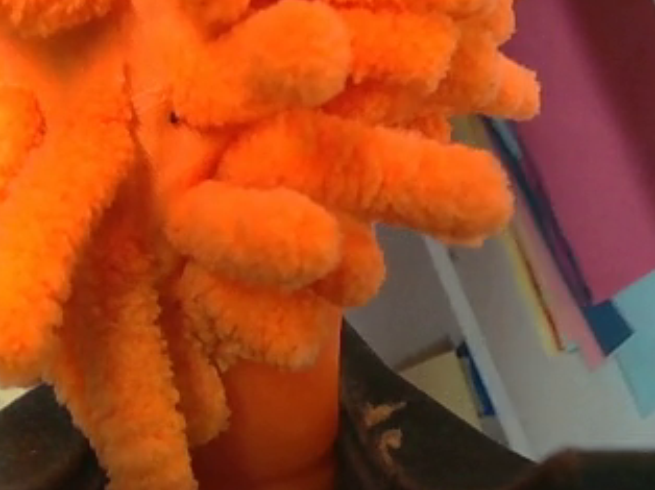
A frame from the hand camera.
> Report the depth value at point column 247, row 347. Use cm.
7.9 cm.
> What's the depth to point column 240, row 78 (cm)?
It's 6.9 cm away.
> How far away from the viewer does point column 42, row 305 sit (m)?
The camera is 0.063 m from point column 42, row 305.
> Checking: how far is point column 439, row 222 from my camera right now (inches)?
About 3.0 in from the camera.
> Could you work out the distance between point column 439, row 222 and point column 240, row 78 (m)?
I get 0.022 m.
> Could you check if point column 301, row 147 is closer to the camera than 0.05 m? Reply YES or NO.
NO
